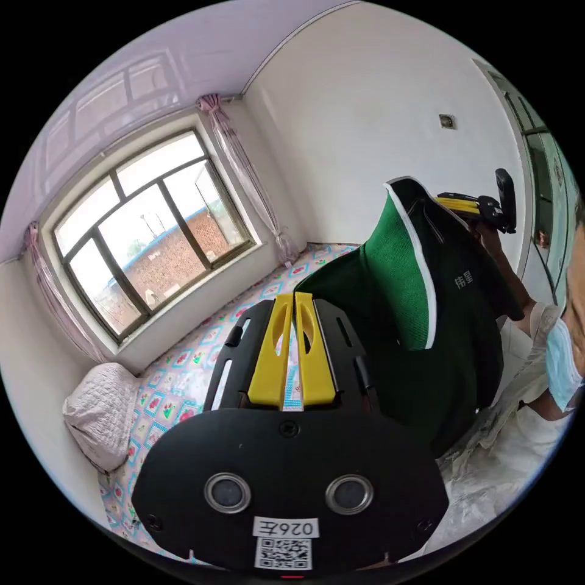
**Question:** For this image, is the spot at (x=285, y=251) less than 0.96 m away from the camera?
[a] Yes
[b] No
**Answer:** b

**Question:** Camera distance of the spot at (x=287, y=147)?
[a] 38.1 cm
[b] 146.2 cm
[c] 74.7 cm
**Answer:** b

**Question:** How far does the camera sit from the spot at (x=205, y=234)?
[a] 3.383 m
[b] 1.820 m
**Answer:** b

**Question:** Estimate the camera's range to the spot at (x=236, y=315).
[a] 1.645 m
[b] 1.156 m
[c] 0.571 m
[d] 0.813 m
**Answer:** a

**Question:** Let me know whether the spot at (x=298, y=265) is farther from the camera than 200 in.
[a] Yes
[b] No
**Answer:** b

